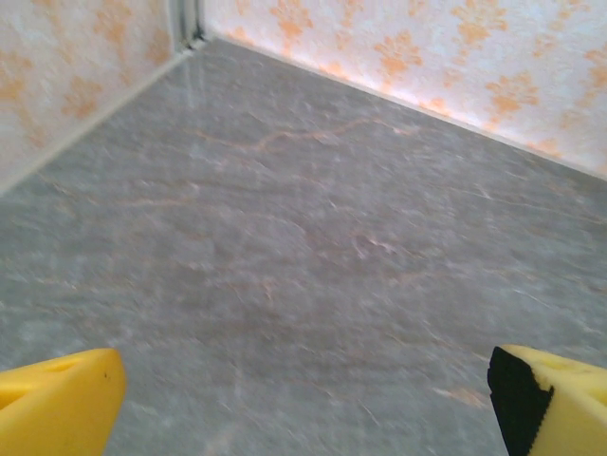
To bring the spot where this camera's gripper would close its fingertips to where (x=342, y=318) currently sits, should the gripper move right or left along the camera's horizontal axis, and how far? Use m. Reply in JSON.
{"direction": "right", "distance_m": 0.031}

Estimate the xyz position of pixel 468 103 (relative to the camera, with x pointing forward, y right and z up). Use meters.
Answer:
(0.459, 0.209, 0.155)

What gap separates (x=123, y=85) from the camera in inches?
18.35

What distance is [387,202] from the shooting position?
0.347 meters

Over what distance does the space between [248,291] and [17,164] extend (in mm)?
287

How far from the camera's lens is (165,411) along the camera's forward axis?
0.219m

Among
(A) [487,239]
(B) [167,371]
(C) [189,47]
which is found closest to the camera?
(B) [167,371]

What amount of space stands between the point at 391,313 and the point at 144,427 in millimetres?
179

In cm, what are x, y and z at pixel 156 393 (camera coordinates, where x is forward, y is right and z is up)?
(22.4, -8.6, -10.0)

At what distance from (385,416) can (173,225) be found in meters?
0.207

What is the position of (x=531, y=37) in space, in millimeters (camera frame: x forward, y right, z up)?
(389, 245, 201)

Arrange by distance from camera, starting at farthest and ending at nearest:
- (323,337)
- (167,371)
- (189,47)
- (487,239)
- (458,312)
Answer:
(189,47) > (487,239) > (458,312) > (323,337) > (167,371)

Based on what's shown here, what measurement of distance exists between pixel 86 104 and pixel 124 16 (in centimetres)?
11.1

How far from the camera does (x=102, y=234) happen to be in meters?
0.285

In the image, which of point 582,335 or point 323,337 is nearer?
point 323,337

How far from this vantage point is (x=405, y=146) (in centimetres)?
40.2

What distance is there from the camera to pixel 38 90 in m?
0.364

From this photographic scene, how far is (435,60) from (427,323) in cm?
32.3

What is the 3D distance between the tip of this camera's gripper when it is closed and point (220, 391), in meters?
0.159

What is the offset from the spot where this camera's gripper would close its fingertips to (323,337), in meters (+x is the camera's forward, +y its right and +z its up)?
(0.167, 0.016, -0.041)

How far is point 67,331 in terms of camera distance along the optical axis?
239 mm

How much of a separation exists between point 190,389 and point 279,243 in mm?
125

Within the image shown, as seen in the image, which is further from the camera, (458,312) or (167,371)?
(458,312)

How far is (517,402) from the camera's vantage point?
0.081 m

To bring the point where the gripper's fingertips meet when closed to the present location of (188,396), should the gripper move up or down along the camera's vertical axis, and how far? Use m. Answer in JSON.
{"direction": "down", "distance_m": 0.067}

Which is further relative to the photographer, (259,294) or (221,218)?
(221,218)

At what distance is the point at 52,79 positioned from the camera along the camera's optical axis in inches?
14.70
